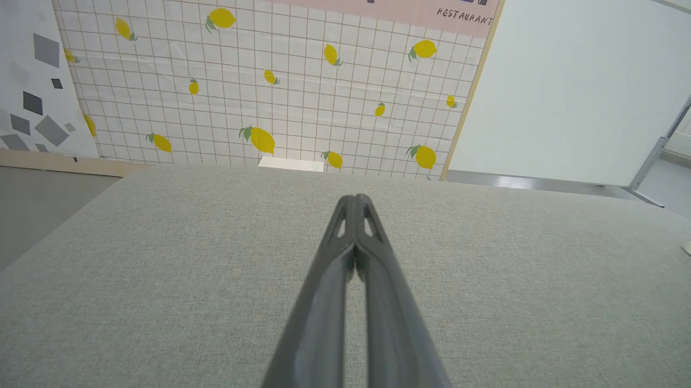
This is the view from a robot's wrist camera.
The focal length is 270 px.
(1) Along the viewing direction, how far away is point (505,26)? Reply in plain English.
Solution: From where the picture was taken, point (505,26) is about 93.1 cm away.
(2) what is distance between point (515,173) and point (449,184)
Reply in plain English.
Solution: Between point (515,173) and point (449,184), the distance is 101.3 cm.
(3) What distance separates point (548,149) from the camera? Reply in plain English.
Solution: The image puts point (548,149) at a depth of 119.7 cm.
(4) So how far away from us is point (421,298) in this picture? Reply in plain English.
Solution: In this image, the depth of point (421,298) is roughly 24.1 cm.
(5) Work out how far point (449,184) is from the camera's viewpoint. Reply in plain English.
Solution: The range from the camera to point (449,184) is 47.2 cm.
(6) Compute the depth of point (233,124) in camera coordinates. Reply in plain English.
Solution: Looking through the camera, point (233,124) is about 89.1 cm away.
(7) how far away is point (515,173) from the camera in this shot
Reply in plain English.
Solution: The distance from the camera to point (515,173) comes out to 125.6 cm.
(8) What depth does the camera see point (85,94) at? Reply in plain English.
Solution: Along the camera's viewing axis, point (85,94) is 80.7 cm out.
